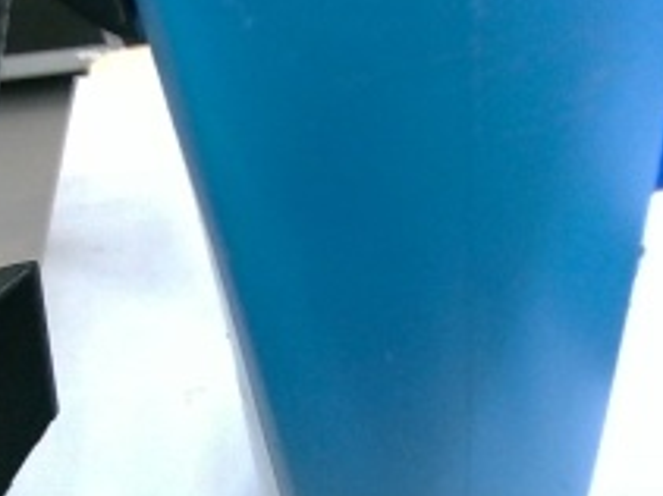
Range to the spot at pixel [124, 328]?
25.8 centimeters.
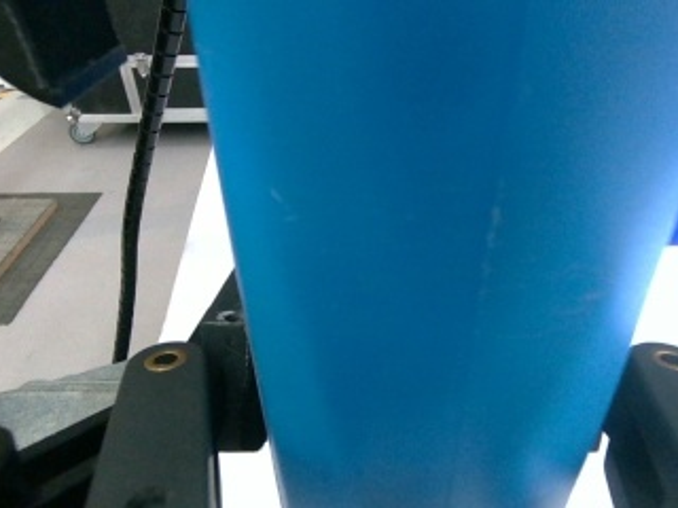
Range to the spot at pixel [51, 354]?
107.0 centimeters.
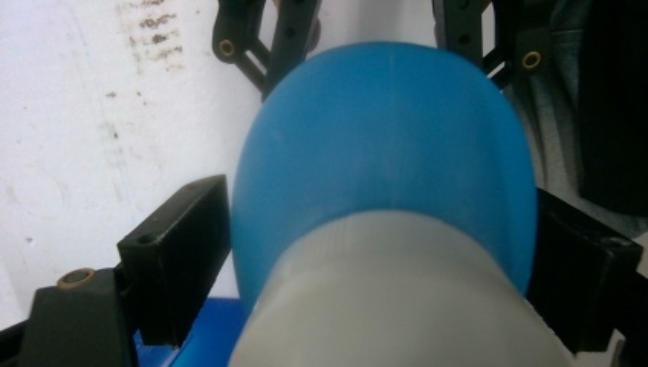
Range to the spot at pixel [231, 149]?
25.9 centimeters.
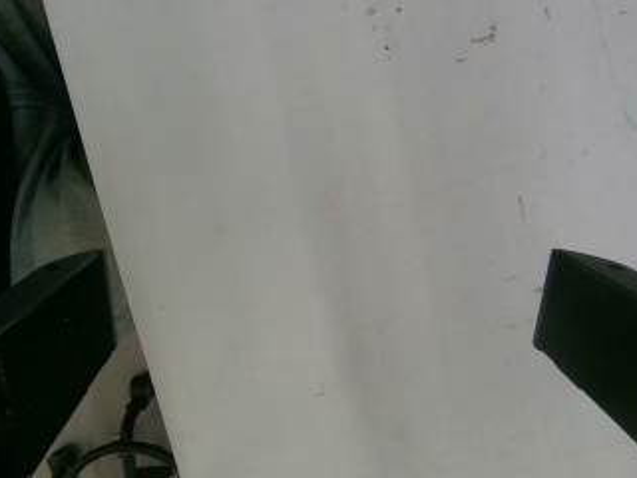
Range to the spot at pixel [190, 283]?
25.5 centimeters.
